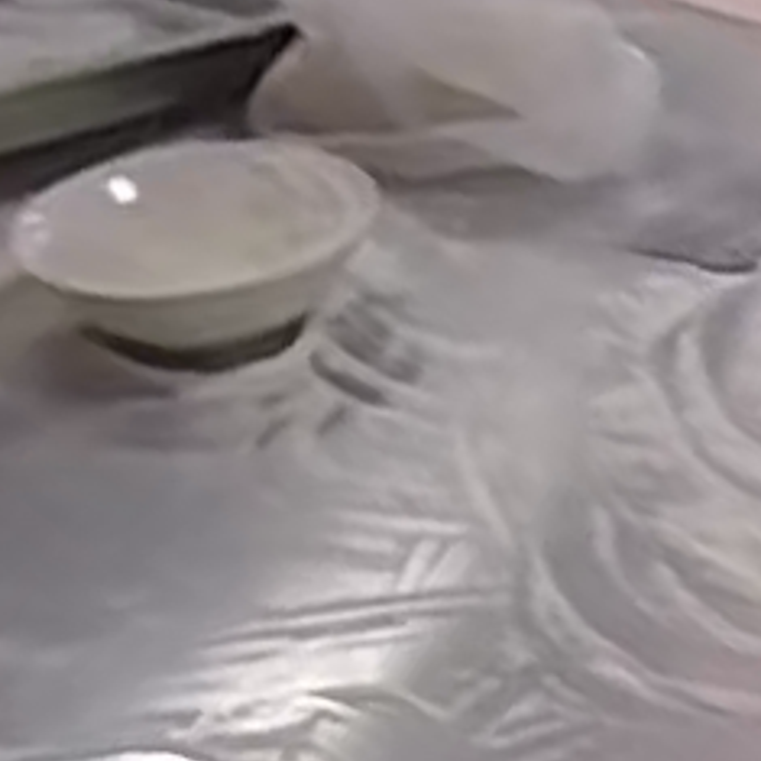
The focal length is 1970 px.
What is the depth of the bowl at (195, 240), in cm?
99.4
